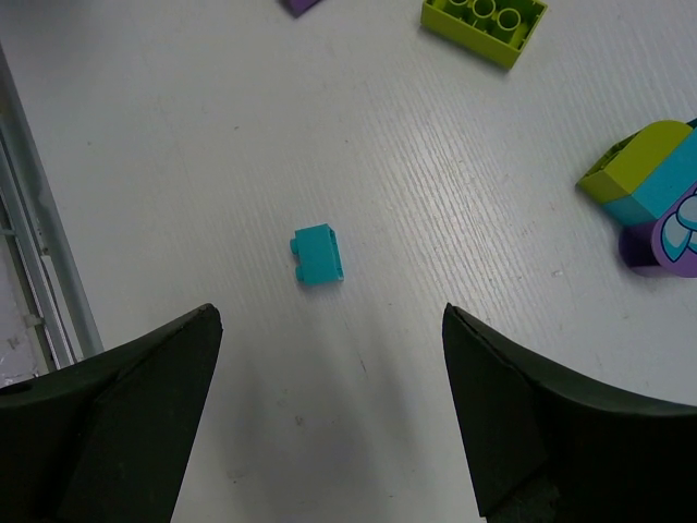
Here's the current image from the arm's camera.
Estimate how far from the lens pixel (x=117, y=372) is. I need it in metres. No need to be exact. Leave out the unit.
0.09
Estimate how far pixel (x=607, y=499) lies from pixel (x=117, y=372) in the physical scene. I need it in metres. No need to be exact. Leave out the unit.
0.09
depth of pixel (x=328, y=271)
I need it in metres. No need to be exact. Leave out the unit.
0.24
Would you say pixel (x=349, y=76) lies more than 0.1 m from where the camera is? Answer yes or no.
Yes
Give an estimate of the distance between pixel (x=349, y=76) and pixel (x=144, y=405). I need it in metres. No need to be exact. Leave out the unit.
0.24
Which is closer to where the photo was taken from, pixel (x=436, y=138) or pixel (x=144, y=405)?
pixel (x=144, y=405)
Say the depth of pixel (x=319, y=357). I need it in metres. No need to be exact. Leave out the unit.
0.26
